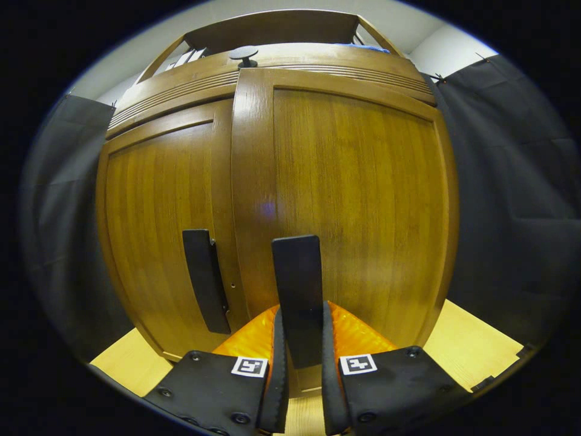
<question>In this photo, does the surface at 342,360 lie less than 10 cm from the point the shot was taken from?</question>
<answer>yes</answer>
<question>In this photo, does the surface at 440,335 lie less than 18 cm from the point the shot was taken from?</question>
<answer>no</answer>
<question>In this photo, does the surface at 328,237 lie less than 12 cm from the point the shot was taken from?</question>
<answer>no</answer>
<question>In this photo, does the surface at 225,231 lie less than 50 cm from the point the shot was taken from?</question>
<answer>yes</answer>
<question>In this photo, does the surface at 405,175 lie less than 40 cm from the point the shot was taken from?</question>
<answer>yes</answer>
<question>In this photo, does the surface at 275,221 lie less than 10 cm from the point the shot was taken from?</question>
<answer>no</answer>
